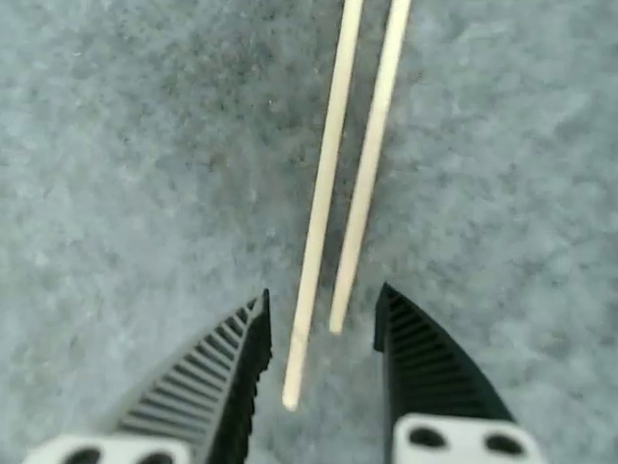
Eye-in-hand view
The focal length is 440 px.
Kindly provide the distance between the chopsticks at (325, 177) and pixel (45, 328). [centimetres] The distance is about 11.9 cm.
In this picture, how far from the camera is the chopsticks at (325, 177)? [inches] It's roughly 6.0 in from the lens.
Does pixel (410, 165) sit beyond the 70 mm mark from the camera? Yep.
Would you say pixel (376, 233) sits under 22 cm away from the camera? Yep.
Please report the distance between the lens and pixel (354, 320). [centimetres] 15.8 cm, roughly.
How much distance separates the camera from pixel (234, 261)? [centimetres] It's roughly 15.8 cm from the lens.
